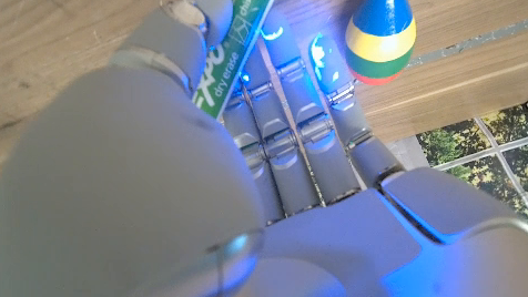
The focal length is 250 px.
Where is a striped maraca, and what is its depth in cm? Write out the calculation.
Position in the image: (381, 20)
Edge pixels: (353, 14), (412, 14)
Size in the image = 412 - 353 = 59 px
Physical size ≈ 4.2 cm
Distance from the camera = focal length × physical size / size in the image = 250 × 4.2 / 59 = 17.8 cm
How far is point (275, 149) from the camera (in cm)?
13.9
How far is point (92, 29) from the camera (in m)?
0.18
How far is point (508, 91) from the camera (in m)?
0.43
